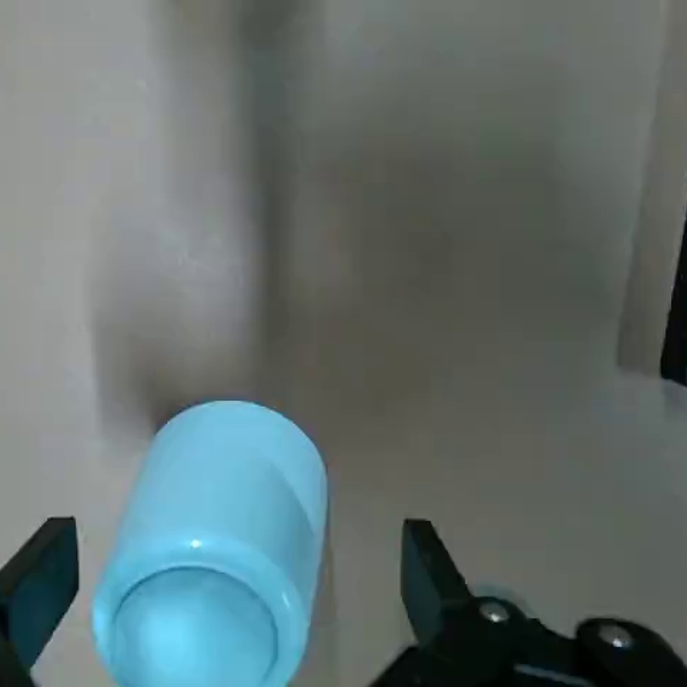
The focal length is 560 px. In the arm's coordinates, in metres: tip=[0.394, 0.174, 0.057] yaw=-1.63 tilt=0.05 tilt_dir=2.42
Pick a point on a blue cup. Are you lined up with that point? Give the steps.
Blue cup: at (213, 551)
Where the gripper would land: (243, 531)
Gap right in the image ~ -0.005 m
Gap up in the image ~ 0.009 m, after correcting for the viewing angle (in raw pixels, the point is below the landing spot)
Image right, in the arm's axes = (cos(yaw), sin(yaw)) = (cos(-1.63), sin(-1.63)) = (-0.059, -0.998)
Image up, in the arm's axes = (-sin(yaw), cos(yaw)) = (0.998, -0.059)
Move = gap right * image right + gap up * image up = -0.005 * (-0.059, -0.998) + 0.009 * (0.998, -0.059) = (0.009, 0.004) m
Target = tip + move = (0.394, 0.174) + (0.009, 0.004) = (0.403, 0.178) m
Length of the move = sqrt(0.009**2 + 0.004**2) = 0.010 m
Lined up (within 0.02 m)? 0.010 < 0.02, so yes
